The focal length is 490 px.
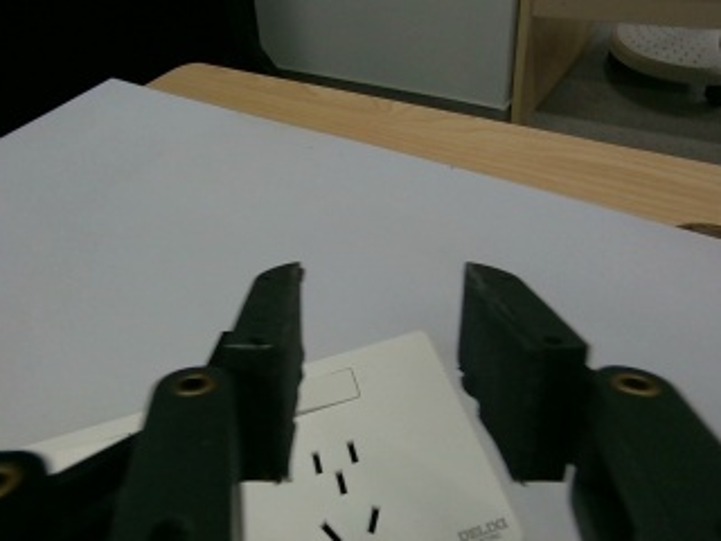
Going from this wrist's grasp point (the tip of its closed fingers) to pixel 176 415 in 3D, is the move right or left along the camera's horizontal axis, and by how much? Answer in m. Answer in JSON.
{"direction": "left", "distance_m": 0.028}

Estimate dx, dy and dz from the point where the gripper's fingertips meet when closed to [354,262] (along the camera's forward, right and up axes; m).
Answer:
(0.156, -0.007, 0.011)

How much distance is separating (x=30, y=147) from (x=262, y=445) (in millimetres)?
465

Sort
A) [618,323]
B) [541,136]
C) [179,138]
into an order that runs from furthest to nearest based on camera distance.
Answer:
[179,138], [541,136], [618,323]

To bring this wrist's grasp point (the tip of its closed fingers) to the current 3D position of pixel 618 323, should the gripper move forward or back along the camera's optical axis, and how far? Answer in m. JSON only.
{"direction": "forward", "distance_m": 0.108}

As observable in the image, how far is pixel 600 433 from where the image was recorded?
6.7 centimetres

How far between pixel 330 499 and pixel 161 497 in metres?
0.118

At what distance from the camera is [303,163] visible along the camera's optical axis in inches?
13.60

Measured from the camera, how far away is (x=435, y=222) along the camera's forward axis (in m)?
0.283

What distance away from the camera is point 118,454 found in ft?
0.222

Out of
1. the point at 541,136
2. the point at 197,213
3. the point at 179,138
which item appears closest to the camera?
the point at 197,213

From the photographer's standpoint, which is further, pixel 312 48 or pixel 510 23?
pixel 312 48

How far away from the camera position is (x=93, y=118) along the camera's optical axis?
447mm

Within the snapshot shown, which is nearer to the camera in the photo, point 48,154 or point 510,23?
point 48,154

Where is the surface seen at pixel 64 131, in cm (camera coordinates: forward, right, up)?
(43.8, -27.4, 12.8)

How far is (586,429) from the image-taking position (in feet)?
0.237

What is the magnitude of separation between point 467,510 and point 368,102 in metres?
0.365

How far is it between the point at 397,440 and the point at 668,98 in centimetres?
169.7

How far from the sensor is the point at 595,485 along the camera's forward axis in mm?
69

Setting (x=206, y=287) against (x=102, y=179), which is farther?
(x=102, y=179)

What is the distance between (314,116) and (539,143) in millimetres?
190

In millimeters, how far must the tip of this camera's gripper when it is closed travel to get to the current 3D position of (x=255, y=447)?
46

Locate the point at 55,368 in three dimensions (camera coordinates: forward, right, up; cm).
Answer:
(24.1, -15.5, -5.0)

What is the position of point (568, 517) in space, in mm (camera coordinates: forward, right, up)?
(168, 70, -84)

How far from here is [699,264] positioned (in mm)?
238

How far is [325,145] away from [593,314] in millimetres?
217

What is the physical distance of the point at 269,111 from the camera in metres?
0.450
